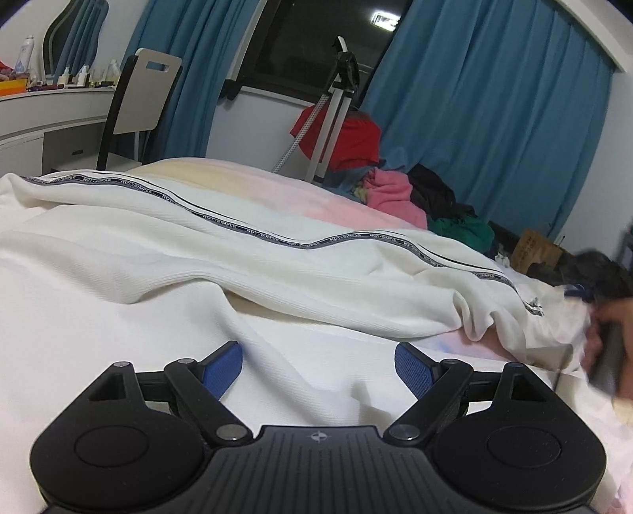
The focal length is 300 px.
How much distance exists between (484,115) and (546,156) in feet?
1.89

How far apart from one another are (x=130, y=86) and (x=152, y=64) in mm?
205

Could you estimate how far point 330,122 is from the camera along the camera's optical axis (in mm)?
1120

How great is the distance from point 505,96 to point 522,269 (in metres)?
1.10

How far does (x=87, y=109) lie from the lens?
0.84 m

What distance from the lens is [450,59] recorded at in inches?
50.30

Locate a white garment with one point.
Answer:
(139, 285)

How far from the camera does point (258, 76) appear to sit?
145.6 cm

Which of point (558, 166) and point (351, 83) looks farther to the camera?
point (558, 166)

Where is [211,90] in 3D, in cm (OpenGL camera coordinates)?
(-61.4, 110.4, -139.9)

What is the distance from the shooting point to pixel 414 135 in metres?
1.54

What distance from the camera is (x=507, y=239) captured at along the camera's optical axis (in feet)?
5.62

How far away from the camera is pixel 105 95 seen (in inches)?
35.57

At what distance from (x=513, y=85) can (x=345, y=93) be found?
122.9cm

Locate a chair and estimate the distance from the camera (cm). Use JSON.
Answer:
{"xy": [139, 99], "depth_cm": 90.7}

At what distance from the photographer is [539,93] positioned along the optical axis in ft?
4.09

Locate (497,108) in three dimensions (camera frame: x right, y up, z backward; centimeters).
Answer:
(113.2, 107.8, -138.0)

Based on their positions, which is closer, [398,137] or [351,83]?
[351,83]

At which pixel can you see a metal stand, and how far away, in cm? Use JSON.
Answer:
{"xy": [336, 99], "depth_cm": 105.3}
